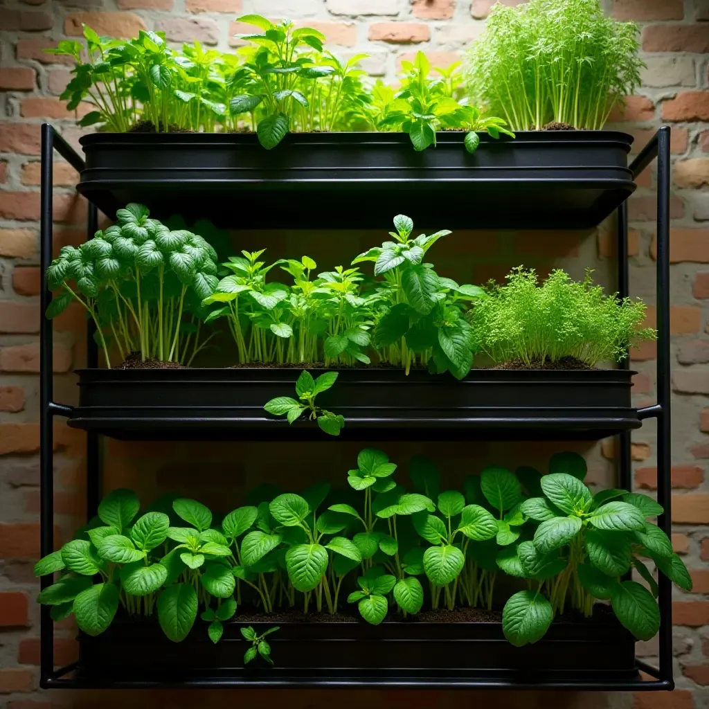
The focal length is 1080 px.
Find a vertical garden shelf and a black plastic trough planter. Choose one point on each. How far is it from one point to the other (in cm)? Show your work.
Vertical garden shelf: at (449, 413), depth ≈ 151.4 cm
Black plastic trough planter: at (358, 402), depth ≈ 151.7 cm
Difference across the image ≈ 12.8 cm
Depth difference = 151.7 − 151.4 = 0.3 cm
Straight-line distance = √(difference across the image² + depth difference²) = √(12.8² + 0.3²) = 12.8 cm
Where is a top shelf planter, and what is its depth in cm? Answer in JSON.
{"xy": [362, 177], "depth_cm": 156.4}
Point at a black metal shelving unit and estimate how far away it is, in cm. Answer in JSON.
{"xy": [376, 680], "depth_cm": 152.8}
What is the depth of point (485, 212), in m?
1.728
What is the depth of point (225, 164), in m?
1.567
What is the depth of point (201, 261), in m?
1.537
